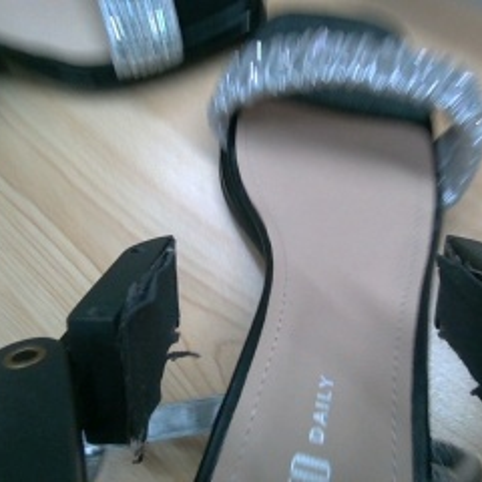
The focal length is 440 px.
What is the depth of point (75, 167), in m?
0.19
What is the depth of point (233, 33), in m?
0.20
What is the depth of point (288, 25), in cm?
19.1
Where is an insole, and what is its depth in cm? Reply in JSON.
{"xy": [334, 165], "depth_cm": 16.3}
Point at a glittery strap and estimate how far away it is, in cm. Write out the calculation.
Location: (141, 23)
Endpoints: (111, 41), (178, 26)
Size in the image = √((178 - 111)² + (41 - 26)²) = 69 px
True size ≈ 2.8 cm
Depth = focal length · true size / size in the image = 440 · 2.8 / 69 = 17.9 cm
